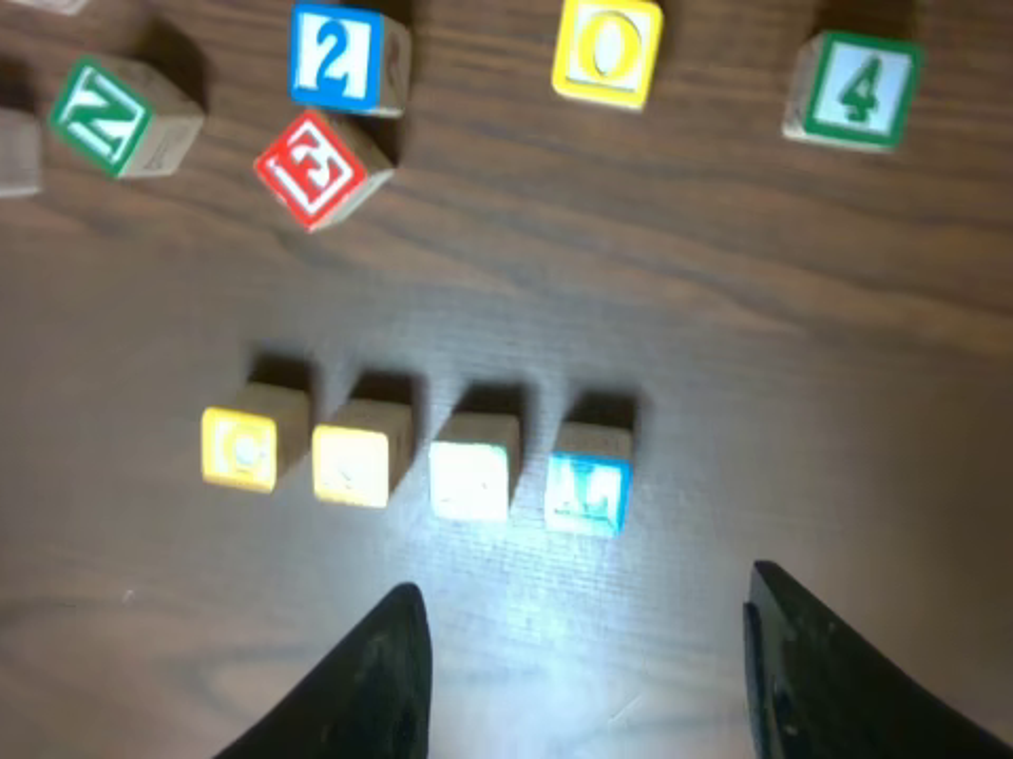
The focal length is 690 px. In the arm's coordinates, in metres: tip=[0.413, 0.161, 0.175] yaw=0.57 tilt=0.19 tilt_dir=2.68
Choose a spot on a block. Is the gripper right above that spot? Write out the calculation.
Block: at (613, 51)
Where the gripper would land: (615, 344)
Error right in the picture ≈ 0.000 m
Error up in the picture ≈ 0.100 m
Picture right, in the arm's axes = (cos(yaw), sin(yaw)) = (cos(0.57), sin(0.57)) = (0.842, 0.540)
Picture up, in the arm's axes = (-sin(yaw), cos(yaw)) = (-0.540, 0.842)
Move = error right × picture right + error up × picture up = 0.000 × (0.842, 0.540) + 0.100 × (-0.540, 0.842) = (-0.054, 0.084) m
Goal = tip + move = (0.413, 0.161) + (-0.054, 0.084) = (0.359, 0.245) m
Length of the move = √((-0.054)² + 0.084²) = 0.100 m
Lined up (within 0.02 m)? 0.100 ≥ 0.02, so no
